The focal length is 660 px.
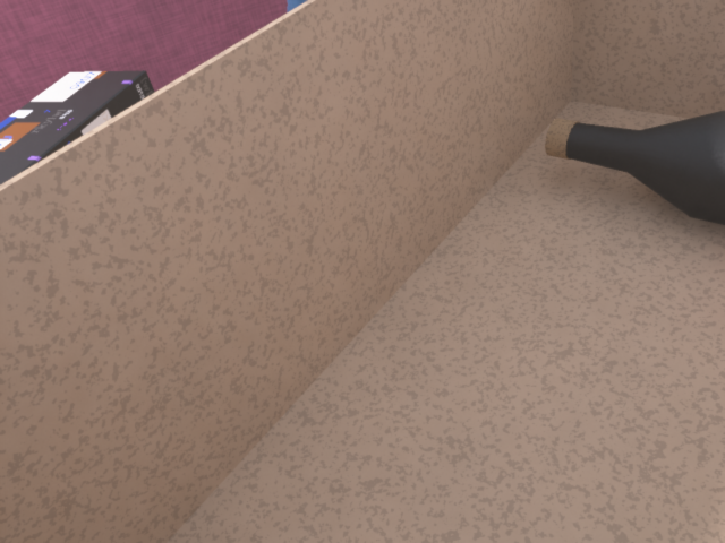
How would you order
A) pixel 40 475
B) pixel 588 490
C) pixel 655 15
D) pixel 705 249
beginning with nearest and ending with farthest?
pixel 40 475
pixel 588 490
pixel 705 249
pixel 655 15

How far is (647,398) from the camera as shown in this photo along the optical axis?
0.37 m

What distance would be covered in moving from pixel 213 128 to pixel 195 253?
0.06m

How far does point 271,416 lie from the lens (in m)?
0.40

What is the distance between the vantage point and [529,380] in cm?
39.8

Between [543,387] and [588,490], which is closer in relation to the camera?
[588,490]

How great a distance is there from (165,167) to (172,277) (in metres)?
0.05

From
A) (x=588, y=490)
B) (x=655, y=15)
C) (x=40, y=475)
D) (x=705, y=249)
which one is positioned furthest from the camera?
(x=655, y=15)

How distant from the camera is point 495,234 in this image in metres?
0.51

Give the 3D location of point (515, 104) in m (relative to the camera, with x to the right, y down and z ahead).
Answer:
(0.128, -0.139, 0.546)

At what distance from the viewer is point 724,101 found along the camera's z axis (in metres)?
0.55

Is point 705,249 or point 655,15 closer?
point 705,249

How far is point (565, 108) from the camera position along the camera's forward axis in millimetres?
631

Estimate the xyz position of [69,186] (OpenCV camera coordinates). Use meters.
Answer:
(-0.115, -0.033, 0.257)

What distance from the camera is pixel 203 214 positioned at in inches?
12.37

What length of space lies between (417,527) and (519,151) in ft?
1.16

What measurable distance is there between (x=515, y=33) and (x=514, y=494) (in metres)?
0.35

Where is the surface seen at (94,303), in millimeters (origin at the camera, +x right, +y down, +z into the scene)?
(-115, 14, 281)

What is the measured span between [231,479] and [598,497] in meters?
0.20

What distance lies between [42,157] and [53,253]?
8.1 cm

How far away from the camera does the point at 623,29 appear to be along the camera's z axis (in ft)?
1.86

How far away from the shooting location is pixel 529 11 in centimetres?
51.7
